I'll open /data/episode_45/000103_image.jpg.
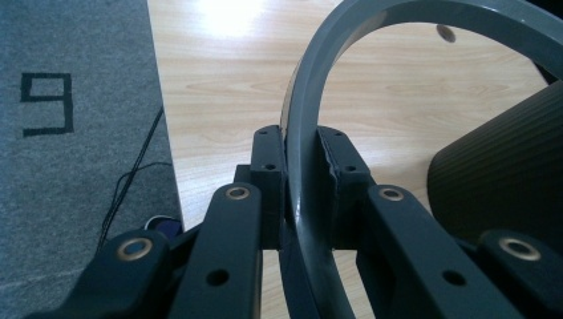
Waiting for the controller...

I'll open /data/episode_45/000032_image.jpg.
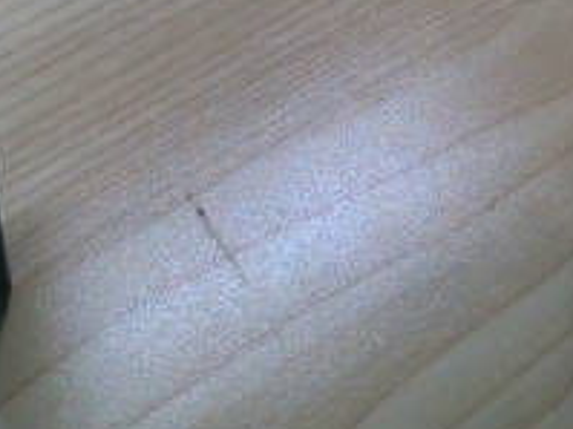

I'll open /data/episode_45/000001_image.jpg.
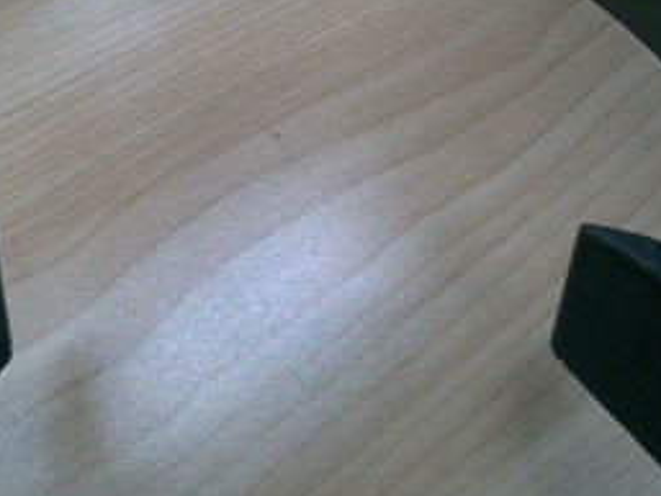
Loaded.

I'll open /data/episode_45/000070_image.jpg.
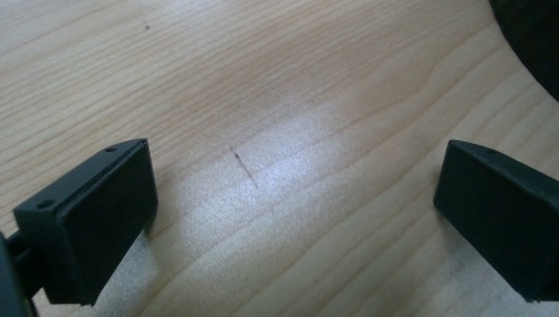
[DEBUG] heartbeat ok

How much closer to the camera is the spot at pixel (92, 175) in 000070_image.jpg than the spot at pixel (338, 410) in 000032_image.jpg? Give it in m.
0.029 metres

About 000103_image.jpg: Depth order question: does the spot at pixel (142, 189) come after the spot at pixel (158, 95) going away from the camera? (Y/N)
N

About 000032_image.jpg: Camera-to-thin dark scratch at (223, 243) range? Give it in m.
0.099 metres

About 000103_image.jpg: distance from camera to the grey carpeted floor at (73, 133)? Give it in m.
0.845 metres

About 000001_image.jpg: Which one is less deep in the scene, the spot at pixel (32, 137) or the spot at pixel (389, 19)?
the spot at pixel (32, 137)

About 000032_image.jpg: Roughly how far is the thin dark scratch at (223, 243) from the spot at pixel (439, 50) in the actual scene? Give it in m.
0.053 metres

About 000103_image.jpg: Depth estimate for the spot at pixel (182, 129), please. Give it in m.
0.299 metres

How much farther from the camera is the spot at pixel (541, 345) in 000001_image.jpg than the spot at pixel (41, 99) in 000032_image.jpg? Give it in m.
0.022 metres

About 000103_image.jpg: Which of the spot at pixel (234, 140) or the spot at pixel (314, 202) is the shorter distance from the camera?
the spot at pixel (314, 202)

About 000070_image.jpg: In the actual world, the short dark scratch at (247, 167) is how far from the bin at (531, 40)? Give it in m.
0.122 metres

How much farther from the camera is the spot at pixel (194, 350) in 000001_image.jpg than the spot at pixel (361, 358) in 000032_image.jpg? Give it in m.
0.021 metres

